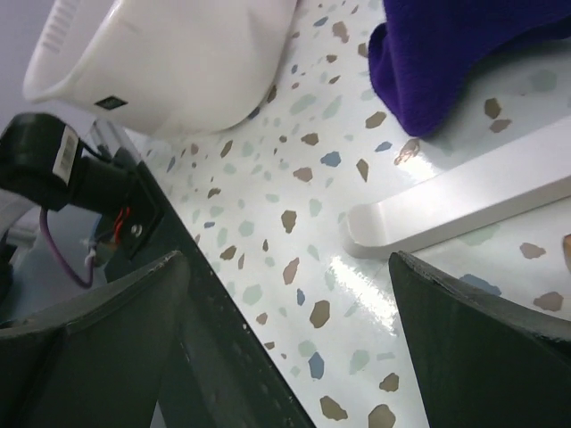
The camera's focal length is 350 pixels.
point (439, 274) vs point (480, 122) farther = point (480, 122)
closest between point (22, 295) and point (283, 271) = point (283, 271)
point (513, 387) camera distance = 3 inches
estimated 3D distance, point (439, 274) to point (22, 295) = 28 inches
